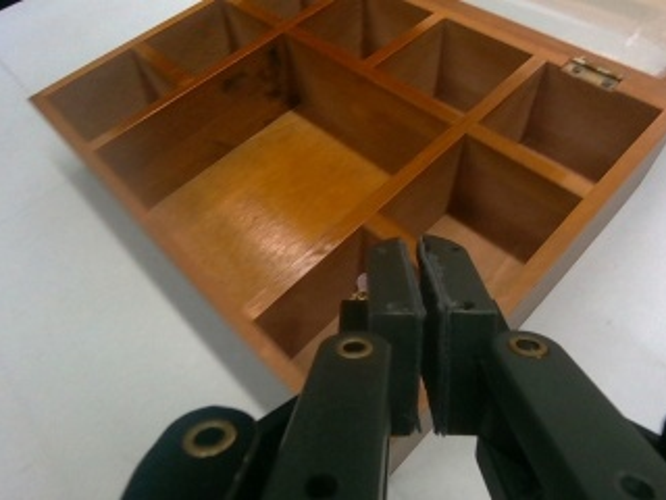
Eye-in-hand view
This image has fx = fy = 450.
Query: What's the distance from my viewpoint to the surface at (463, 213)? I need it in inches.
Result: About 8.8 in from the camera.
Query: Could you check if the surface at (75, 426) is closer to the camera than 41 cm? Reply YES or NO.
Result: YES
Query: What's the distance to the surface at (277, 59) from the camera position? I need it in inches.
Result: Somewhere near 10.3 in.
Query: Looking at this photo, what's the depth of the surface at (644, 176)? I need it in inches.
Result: Somewhere near 8.1 in.
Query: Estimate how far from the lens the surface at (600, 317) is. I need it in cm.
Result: 18.7 cm, roughly.
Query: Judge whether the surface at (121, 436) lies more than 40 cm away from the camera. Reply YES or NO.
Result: NO
